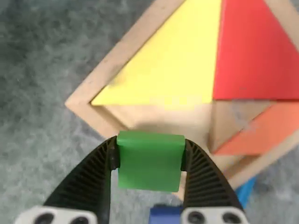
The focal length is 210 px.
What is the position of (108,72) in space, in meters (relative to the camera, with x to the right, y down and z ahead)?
(-0.026, -0.022, 0.120)

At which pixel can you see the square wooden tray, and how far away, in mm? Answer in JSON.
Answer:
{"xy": [94, 89], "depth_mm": 124}

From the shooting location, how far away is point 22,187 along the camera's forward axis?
0.498 ft

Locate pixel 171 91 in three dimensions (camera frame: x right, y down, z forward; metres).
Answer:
(0.011, -0.012, 0.124)

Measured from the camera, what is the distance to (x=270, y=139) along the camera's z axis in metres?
0.136

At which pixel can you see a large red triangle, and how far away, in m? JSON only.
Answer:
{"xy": [252, 52], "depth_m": 0.117}

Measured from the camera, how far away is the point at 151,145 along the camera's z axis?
0.373 feet

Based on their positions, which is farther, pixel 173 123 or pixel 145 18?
pixel 173 123

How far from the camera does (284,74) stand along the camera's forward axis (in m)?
0.122

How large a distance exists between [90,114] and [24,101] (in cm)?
4.2

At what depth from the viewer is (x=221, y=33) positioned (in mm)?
113

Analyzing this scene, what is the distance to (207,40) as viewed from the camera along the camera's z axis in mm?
116

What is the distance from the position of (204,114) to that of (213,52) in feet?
0.125

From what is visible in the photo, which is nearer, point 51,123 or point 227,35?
point 227,35

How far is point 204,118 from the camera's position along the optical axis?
5.28 inches

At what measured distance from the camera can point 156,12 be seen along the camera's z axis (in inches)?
4.37

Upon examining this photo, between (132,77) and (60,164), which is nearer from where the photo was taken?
(132,77)

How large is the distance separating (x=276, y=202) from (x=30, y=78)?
7.71 inches

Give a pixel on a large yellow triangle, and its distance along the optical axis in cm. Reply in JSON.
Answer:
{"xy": [173, 61], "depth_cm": 11.8}
